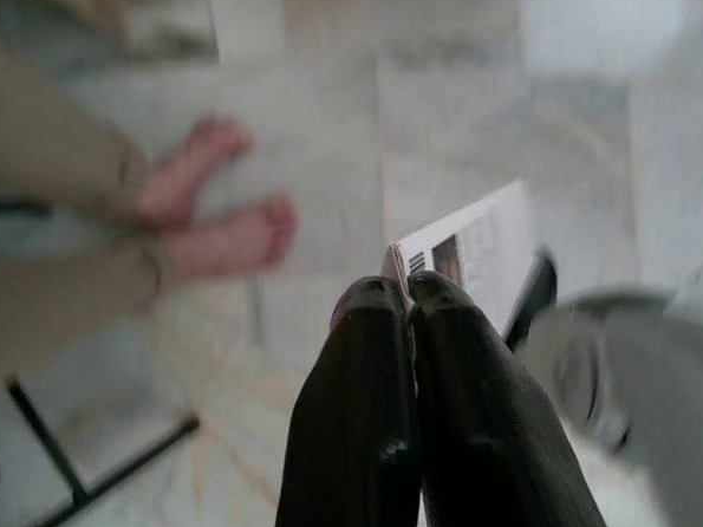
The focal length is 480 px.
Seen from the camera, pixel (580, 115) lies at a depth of 61 cm.
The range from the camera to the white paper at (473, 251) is 18 cm.
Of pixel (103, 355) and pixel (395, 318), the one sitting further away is pixel (103, 355).
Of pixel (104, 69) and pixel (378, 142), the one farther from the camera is pixel (104, 69).
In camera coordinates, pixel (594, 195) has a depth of 61 cm.
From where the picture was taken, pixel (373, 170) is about 67 cm away.
